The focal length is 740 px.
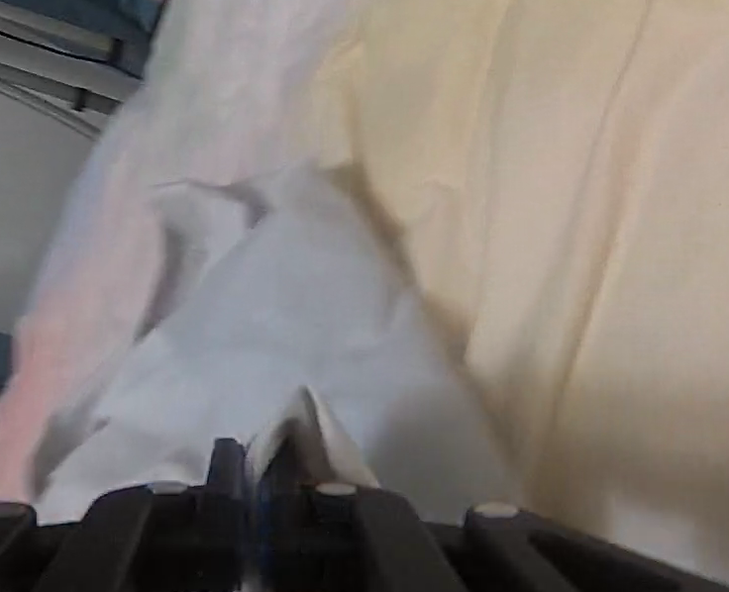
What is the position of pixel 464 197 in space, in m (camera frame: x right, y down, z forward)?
(0.034, -0.033, 0.247)

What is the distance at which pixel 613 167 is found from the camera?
0.193 m

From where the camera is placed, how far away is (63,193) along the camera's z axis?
1.697 meters

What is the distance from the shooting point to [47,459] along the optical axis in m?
0.430

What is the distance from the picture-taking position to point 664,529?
15.7 centimetres

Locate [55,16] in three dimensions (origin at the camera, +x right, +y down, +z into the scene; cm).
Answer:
(-52.2, -48.9, 113.8)

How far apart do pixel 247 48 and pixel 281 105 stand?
0.252 feet

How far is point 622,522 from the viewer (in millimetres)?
167

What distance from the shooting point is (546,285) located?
20.5cm

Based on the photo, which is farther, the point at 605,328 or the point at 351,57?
the point at 351,57

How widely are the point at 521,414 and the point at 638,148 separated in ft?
0.257

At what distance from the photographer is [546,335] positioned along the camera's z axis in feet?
0.661

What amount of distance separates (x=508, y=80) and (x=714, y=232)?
0.097m

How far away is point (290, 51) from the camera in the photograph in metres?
0.380

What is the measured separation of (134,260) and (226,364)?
0.235 metres

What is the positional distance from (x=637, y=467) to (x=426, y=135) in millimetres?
150

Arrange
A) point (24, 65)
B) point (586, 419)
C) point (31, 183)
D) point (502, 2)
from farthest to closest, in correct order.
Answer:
point (31, 183), point (24, 65), point (502, 2), point (586, 419)

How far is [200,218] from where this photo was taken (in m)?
0.346

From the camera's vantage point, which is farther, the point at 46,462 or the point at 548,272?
the point at 46,462

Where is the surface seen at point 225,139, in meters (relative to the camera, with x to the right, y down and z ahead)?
(-0.080, -0.091, 0.418)

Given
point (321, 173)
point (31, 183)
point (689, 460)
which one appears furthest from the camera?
point (31, 183)

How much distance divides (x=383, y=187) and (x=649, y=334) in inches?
5.23

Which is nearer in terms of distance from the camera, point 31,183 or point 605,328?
point 605,328
